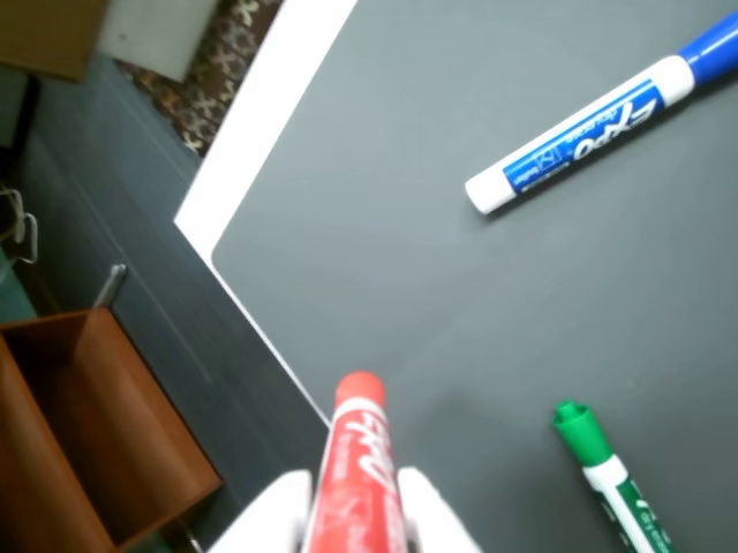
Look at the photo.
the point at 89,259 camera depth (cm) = 191.3
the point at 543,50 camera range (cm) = 19.4
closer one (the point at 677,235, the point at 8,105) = point at 677,235
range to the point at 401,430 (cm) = 26.2
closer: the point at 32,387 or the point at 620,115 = point at 620,115
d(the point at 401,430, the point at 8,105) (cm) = 272.4
